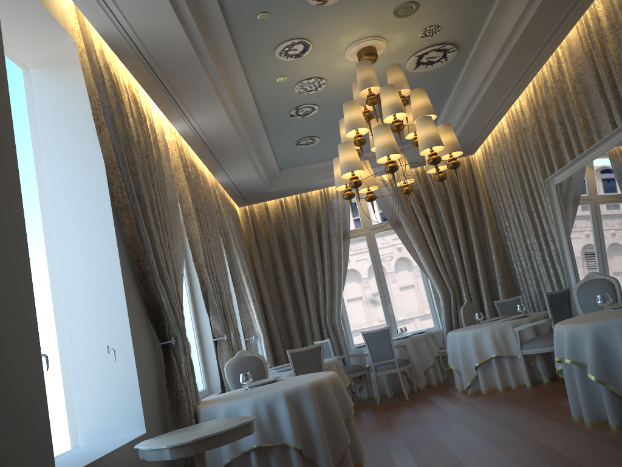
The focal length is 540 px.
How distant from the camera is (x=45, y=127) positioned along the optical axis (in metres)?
4.72

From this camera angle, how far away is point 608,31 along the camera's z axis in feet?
19.6

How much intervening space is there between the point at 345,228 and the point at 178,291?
20.2 feet

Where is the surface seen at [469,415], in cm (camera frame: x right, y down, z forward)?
(174, 200, 593)

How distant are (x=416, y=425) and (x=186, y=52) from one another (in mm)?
4616

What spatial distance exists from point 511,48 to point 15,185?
19.0ft

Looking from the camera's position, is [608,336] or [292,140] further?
[292,140]

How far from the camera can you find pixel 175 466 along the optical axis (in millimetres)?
4697

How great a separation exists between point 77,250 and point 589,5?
19.3ft

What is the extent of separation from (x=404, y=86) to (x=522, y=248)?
5.10 m

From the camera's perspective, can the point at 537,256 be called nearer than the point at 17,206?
No

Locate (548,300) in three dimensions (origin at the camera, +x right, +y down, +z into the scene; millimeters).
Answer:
(2877, 807, 6533)

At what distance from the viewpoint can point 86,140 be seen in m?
4.68

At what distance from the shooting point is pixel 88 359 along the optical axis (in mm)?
4348

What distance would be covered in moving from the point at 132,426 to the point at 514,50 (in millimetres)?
5966

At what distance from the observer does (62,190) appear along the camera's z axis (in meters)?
4.61

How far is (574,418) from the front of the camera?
4.78m

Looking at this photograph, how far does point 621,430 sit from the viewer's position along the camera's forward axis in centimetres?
416

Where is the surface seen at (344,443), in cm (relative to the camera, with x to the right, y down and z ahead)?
(29, 182, 468)

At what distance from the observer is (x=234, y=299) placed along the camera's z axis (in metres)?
9.62

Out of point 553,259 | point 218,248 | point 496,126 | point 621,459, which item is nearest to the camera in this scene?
point 621,459

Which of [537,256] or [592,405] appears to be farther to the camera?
[537,256]

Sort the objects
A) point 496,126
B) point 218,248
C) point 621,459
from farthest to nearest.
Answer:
point 496,126 > point 218,248 > point 621,459
